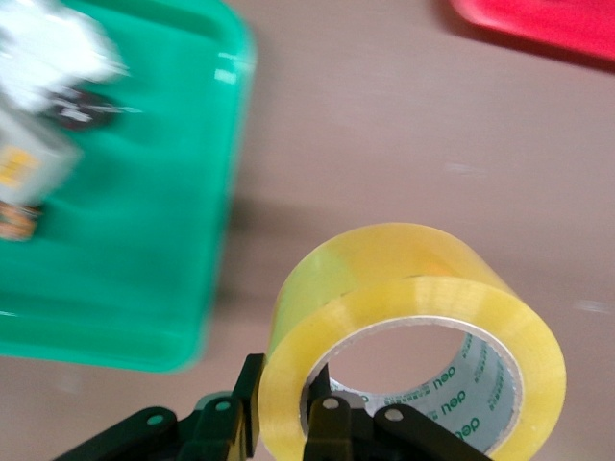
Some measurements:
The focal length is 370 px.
Q: From the camera's viewpoint, is the translucent yellow packing tape roll @ <412, 336> closer in than point <29, 27>?
A: Nope
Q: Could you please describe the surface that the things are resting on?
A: They are on a smooth, plain, pinkish-brown surface.
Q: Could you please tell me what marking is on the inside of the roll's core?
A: Repeated green lettering on white
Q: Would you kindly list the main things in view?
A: Tape roll, black gripper, green tray with small items, part of a red object
Q: Point <94, 409>: how much farther than point <472, 311>?
A: Around 28.2 cm
